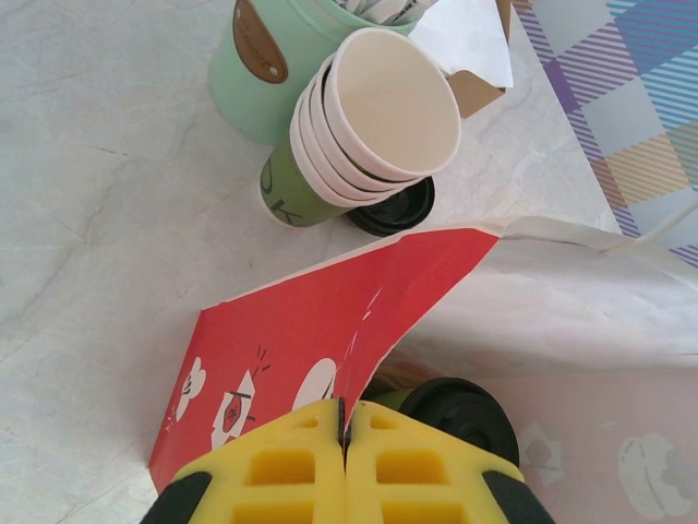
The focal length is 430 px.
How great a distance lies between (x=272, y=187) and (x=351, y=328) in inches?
8.90

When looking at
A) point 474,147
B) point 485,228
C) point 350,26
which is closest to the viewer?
point 485,228

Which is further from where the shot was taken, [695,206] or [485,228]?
[695,206]

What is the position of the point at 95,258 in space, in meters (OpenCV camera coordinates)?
(-0.166, -0.004, 0.286)

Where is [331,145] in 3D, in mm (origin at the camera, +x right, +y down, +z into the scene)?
(-6, -64, 233)

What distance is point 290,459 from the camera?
0.233 feet

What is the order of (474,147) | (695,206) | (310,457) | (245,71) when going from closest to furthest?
(310,457), (245,71), (474,147), (695,206)

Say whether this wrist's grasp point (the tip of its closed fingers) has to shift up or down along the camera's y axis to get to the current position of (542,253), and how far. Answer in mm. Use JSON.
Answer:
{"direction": "up", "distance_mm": 38}

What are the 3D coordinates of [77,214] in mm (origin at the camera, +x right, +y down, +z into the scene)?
(-178, -33, 286)

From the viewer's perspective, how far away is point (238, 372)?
0.18 m

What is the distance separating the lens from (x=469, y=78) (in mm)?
443

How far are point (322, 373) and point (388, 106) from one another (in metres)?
0.22

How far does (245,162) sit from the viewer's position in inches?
13.98

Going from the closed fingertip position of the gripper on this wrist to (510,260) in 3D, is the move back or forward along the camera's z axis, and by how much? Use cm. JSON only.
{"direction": "forward", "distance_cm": 4.0}

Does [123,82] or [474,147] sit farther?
[474,147]

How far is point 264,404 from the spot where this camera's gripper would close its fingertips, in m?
0.06

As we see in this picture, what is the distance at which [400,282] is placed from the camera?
3.99 inches

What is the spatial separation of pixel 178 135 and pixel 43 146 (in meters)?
0.09

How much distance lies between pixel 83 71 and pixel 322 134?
202mm

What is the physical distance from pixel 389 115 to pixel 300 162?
0.07 m

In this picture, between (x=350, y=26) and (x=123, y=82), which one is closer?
(x=350, y=26)

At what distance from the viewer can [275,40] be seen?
26.6cm

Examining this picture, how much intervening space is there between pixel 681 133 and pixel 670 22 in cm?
14.7

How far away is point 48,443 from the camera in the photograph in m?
0.25

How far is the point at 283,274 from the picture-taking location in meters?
0.35

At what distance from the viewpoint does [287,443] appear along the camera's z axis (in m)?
0.07

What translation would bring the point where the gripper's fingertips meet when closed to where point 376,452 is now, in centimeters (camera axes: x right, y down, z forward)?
(0.5, -0.5, -2.4)
